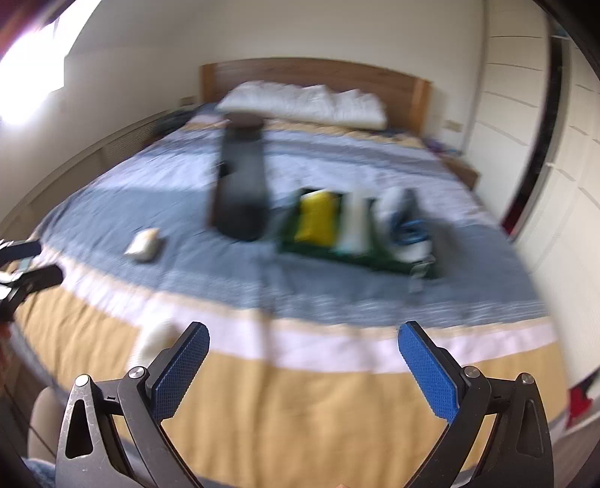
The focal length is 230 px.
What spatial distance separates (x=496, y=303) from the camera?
397mm

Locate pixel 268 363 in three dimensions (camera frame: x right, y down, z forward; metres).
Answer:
(-0.049, 0.150, 0.305)

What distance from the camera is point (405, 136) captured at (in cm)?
139.7

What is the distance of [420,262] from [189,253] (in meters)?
0.48

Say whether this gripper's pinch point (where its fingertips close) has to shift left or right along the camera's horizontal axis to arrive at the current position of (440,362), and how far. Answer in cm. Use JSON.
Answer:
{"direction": "right", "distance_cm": 5.2}

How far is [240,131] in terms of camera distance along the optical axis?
1.187ft

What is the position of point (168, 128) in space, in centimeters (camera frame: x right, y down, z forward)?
(-119.0, -114.1, 155.9)

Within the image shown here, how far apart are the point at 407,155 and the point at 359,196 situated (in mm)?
789

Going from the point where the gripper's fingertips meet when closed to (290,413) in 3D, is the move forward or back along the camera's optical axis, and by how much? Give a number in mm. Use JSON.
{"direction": "forward", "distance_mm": 127}

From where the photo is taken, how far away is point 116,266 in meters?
0.40

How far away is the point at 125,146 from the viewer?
130.5 cm

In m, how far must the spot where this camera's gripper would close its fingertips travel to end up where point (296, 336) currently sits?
0.23

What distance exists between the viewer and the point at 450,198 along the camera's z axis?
2.421 feet

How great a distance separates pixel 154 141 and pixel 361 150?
5.835 feet

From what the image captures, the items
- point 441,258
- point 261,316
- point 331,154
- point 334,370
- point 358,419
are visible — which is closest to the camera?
point 358,419

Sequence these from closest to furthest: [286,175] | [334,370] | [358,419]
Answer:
1. [358,419]
2. [334,370]
3. [286,175]

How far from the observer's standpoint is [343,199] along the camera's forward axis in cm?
57.0

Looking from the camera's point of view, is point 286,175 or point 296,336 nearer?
point 296,336

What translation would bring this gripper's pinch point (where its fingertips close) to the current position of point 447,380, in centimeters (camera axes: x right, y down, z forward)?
(5.1, 0.7, -6.7)

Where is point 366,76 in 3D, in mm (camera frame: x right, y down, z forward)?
(489, -1396, 1335)

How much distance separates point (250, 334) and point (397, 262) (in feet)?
1.02

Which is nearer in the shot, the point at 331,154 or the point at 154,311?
the point at 154,311

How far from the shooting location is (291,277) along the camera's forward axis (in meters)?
0.42

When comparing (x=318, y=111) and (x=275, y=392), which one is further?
(x=318, y=111)

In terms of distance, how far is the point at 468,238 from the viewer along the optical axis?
0.57 m

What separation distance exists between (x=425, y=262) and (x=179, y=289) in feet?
1.61

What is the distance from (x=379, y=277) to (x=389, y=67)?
1840 mm
